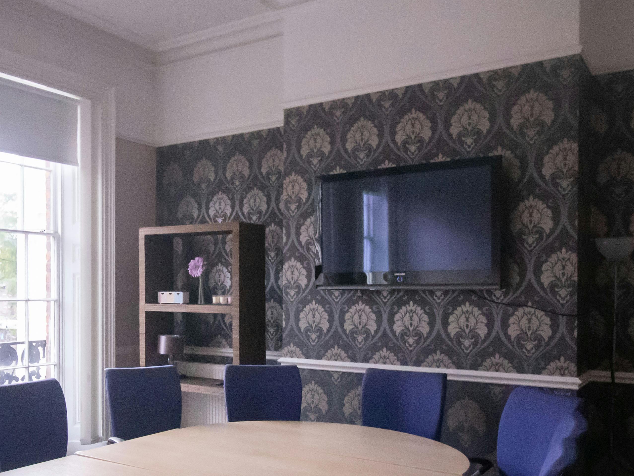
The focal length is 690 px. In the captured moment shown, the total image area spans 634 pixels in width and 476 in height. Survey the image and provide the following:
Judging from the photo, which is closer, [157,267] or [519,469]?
[519,469]

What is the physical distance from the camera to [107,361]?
5306 millimetres

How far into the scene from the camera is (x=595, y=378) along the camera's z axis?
14.7 ft

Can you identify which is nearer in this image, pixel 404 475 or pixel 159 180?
pixel 404 475

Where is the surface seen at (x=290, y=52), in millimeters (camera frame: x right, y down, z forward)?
(-234, -1301, 5206)

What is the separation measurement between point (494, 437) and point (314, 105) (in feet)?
8.19

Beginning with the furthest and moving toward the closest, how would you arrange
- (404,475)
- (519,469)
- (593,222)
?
(593,222) → (519,469) → (404,475)

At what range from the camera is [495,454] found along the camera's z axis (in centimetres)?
422

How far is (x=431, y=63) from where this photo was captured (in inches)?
185

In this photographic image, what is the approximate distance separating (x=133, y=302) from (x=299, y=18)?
8.35ft

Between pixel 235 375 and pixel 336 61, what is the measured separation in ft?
7.55

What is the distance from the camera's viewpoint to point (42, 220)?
5146 mm

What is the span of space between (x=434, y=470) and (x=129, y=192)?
3.90 m

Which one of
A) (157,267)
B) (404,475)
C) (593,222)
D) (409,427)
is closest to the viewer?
(404,475)

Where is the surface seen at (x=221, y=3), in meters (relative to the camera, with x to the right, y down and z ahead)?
(-0.74, -1.71, 5.30)

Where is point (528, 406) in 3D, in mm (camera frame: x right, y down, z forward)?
(947, 793, 3379)

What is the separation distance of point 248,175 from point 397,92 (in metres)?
1.43

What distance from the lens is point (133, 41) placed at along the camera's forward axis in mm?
5820

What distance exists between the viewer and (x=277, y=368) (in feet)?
13.6

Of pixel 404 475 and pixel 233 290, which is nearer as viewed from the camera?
pixel 404 475

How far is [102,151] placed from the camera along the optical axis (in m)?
5.49

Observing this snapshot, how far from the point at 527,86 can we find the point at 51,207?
3400 millimetres

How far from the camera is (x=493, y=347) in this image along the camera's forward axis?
440 cm
